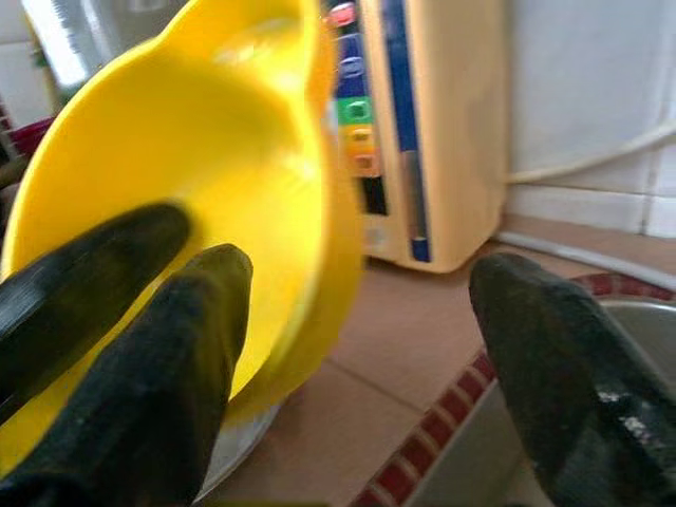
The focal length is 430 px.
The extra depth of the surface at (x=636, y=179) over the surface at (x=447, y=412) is 102 mm.
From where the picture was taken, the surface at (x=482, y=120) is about 320 mm away.
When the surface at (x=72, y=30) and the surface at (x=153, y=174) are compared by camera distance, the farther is the surface at (x=72, y=30).
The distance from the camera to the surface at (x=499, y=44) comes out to 330 mm.
